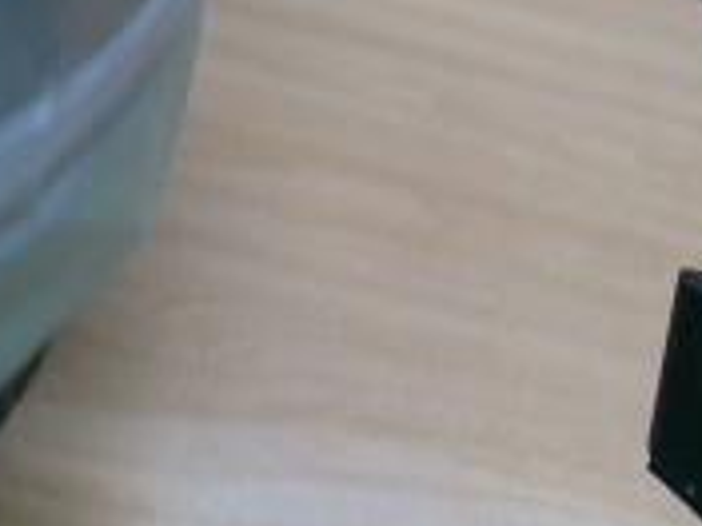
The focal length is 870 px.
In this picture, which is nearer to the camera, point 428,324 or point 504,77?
point 428,324

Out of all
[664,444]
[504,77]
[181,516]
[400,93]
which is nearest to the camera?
[664,444]

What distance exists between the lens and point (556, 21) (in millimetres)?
402

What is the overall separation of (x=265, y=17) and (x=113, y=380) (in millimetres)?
197

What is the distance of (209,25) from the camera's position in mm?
343

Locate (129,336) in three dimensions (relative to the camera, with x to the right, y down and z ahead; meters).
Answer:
(-0.058, 0.019, 0.220)

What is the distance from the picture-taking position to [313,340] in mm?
233

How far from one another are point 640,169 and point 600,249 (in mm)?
54

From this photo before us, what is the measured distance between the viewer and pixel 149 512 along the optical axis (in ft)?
0.610

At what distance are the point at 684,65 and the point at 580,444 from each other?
0.229 metres

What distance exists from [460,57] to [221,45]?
0.098 meters

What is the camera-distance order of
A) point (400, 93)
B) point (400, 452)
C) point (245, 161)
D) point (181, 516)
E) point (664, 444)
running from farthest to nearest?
point (400, 93) → point (245, 161) → point (400, 452) → point (181, 516) → point (664, 444)

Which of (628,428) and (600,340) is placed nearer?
(628,428)

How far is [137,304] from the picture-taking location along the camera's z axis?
228 millimetres

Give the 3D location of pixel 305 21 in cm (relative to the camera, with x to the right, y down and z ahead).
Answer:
(-2.0, -10.0, 35.9)

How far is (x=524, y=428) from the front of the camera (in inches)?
8.95

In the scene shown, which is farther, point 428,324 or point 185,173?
point 185,173

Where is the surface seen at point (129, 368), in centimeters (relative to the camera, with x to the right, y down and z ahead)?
(-5.6, 2.6, 21.3)

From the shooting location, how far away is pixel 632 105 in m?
0.358

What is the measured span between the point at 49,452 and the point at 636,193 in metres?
0.217

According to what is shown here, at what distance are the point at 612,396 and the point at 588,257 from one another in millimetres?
56

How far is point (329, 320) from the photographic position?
0.239 meters

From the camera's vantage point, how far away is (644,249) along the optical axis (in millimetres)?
292
